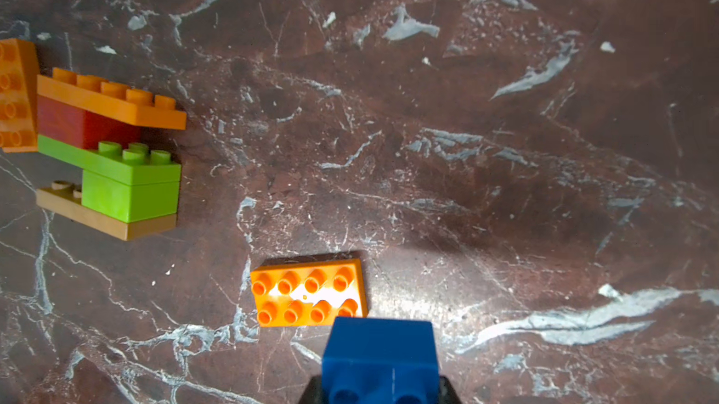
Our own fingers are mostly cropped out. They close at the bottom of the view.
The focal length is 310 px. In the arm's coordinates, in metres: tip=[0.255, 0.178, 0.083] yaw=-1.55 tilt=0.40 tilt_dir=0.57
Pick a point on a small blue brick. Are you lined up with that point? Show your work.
Small blue brick: at (379, 373)
Going straight down, the gripper lands at: (378, 391)
Offset right in the image ≈ 0.002 m
Offset up in the image ≈ 0.012 m
Image right, in the arm's axes = (cos(yaw), sin(yaw)) = (cos(-1.55), sin(-1.55)) = (0.021, -1.000)
Image up, in the arm's axes = (-sin(yaw), cos(yaw)) = (1.000, 0.021)
Move = offset right · image right + offset up · image up = 0.002 · (0.021, -1.000) + 0.012 · (1.000, 0.021) = (0.012, -0.002) m
Goal = tip + move = (0.255, 0.178) + (0.012, -0.002) = (0.267, 0.176) m
Length of the move = √(0.012² + (-0.002)²) = 0.012 m
Lined up (within 0.02 m)? 0.012 < 0.02, so yes
